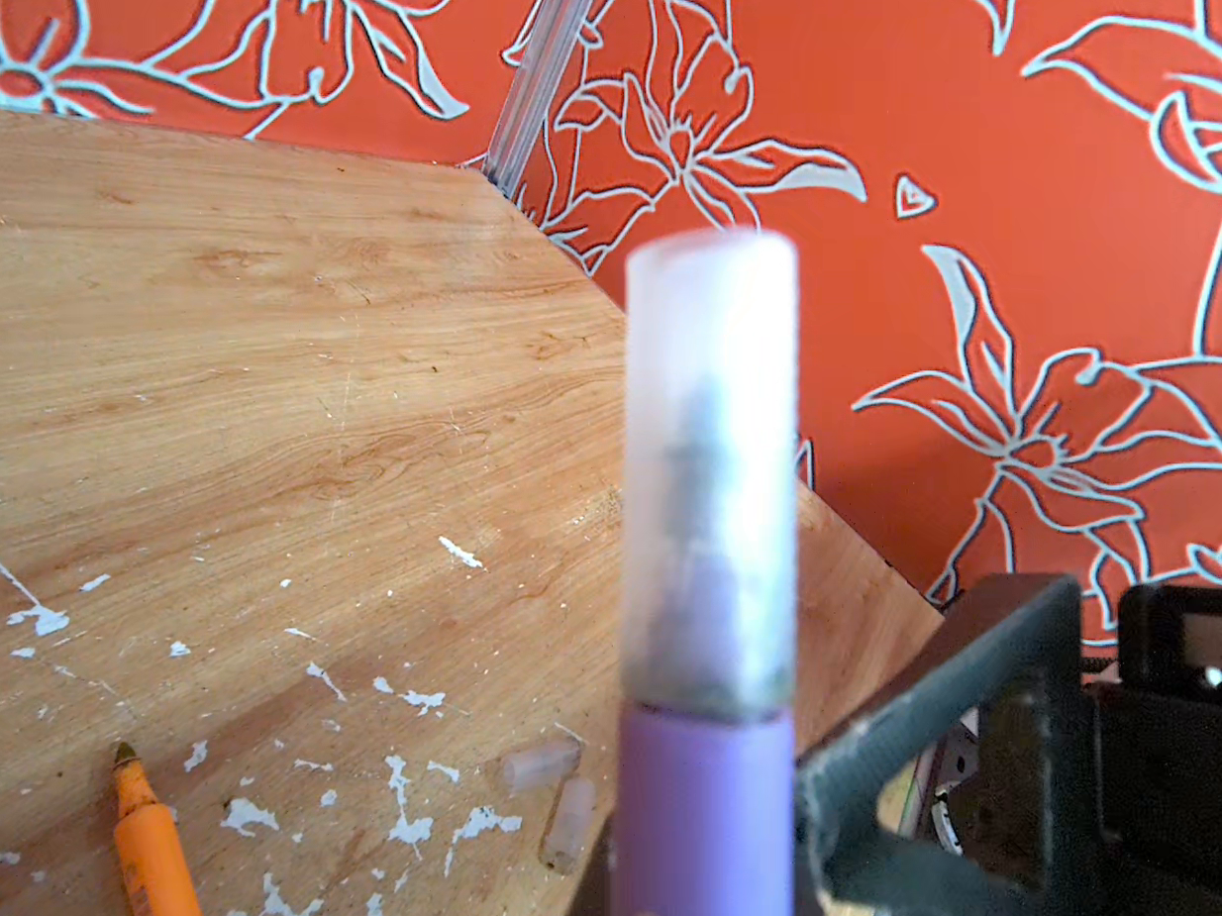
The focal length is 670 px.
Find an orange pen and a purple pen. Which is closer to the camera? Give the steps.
Orange pen: at (164, 912), depth ≈ 20.9 cm
Purple pen: at (679, 392), depth ≈ 5.2 cm
Compare the depths: 5.2 < 20.9
Closer: purple pen
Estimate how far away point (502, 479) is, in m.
0.446
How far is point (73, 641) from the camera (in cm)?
25.7
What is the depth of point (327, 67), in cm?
61.4
